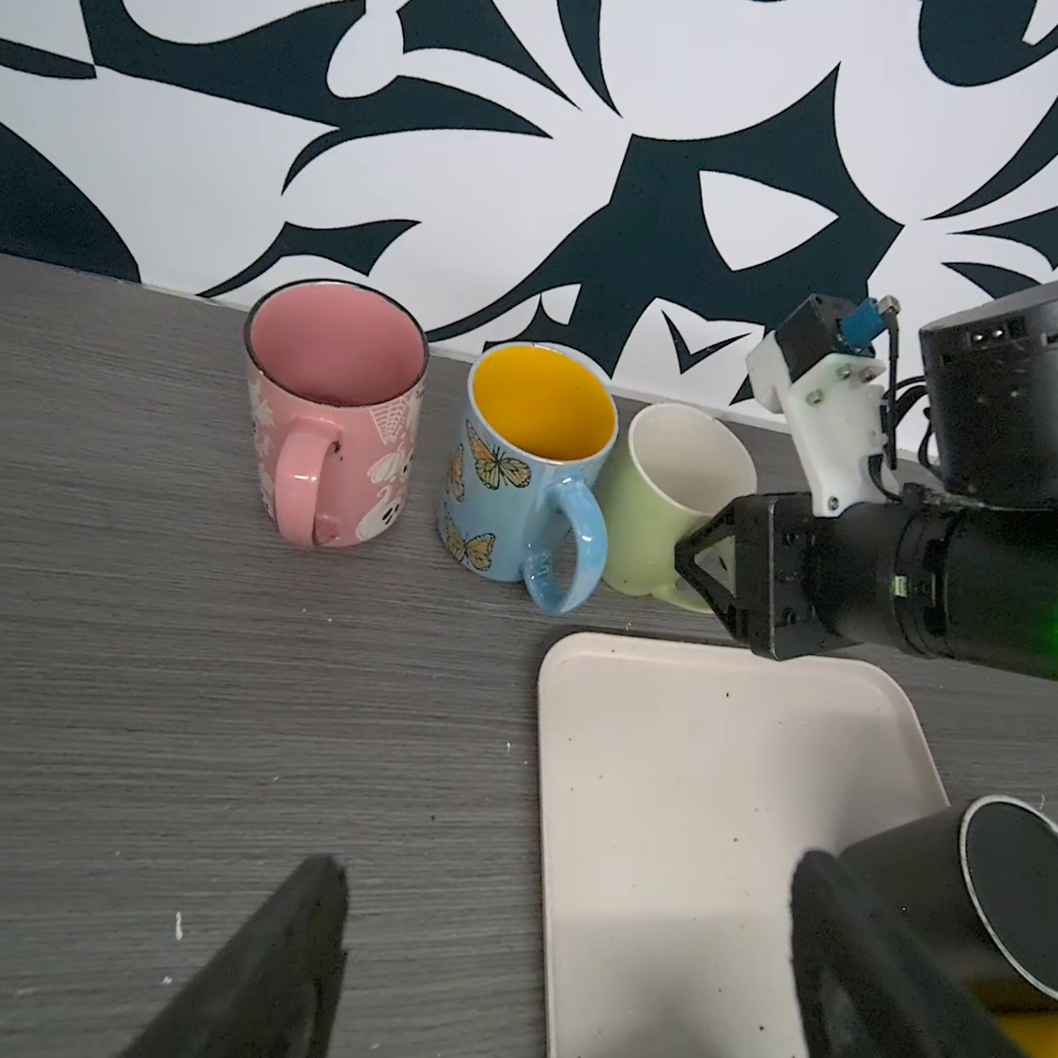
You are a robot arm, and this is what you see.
Suppose the blue butterfly mug at (541,422) and the pink ghost-print mug at (334,343) trade spots. Would the blue butterfly mug at (541,422) then be the one farther right in the image? no
If the green mug at (679,469) drifted to the left in the image, would it gain clearance from the black mug at (992,888)? yes
Should a gripper that must stay clear of the black mug at (992,888) avoid moving left from the green mug at (679,469), as seen by the camera? no
If the left and right halves of the photo were swapped, would the pink ghost-print mug at (334,343) end up in the left half? no
To find the tray at (717,758) in a copy of this photo rotated 180 degrees, should you look on the left or right? left
If a fog effect that thickens with distance were added to this image, which of the black mug at (992,888) or the green mug at (679,469) would stay more clearly visible? the black mug
